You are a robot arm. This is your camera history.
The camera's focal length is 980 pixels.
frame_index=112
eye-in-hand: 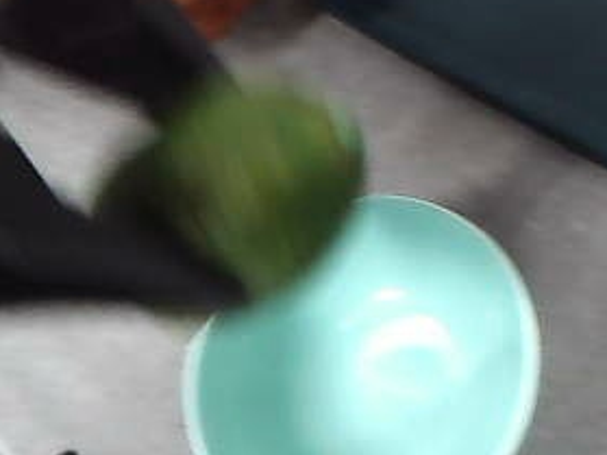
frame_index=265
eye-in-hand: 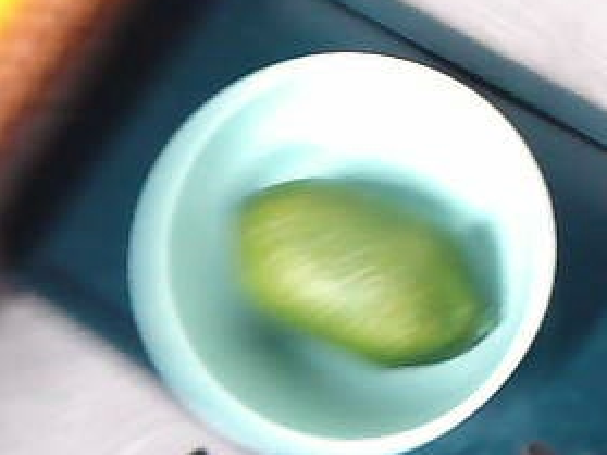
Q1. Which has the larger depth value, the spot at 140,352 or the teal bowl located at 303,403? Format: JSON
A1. {"answer": "spot at 140,352"}

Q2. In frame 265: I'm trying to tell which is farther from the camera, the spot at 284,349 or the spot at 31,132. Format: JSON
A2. {"answer": "spot at 31,132"}

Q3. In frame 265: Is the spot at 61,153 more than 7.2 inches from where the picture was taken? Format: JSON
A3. {"answer": true}

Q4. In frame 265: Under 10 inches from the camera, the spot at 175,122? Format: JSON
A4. {"answer": false}

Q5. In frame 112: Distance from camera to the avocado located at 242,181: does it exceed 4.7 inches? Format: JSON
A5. {"answer": true}

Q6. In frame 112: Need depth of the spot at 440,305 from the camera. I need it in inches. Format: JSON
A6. {"answer_in": 14.4}

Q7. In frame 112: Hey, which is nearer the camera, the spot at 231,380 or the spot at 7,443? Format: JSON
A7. {"answer": "spot at 231,380"}

